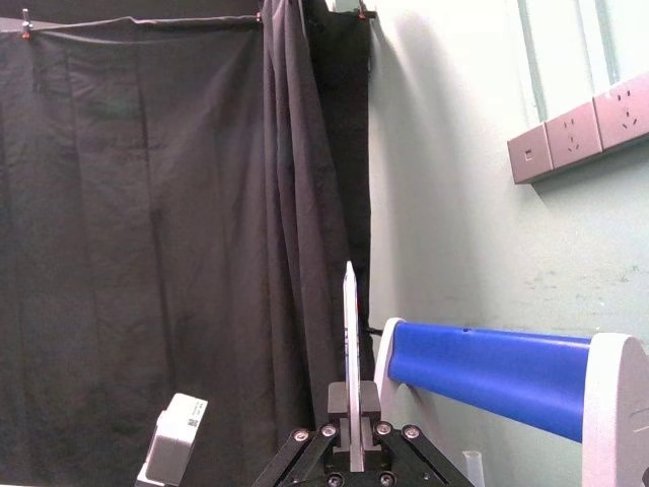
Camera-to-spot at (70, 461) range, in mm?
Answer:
1060 mm
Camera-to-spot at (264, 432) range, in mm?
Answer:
1050 mm
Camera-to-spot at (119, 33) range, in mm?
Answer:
1186 mm
